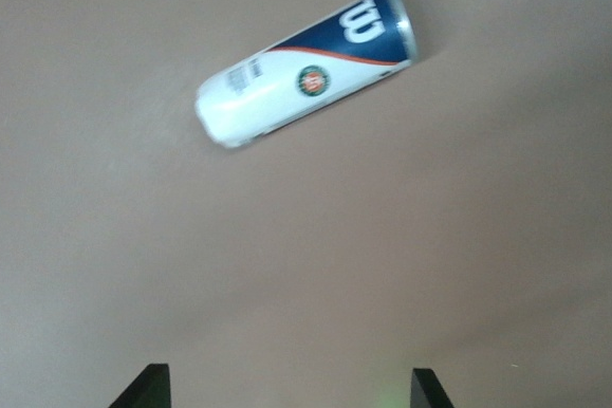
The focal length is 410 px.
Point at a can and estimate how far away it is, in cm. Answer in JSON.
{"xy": [359, 45], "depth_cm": 36.0}
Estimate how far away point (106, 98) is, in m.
0.472
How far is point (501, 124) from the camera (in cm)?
44.3
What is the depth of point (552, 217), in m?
0.478
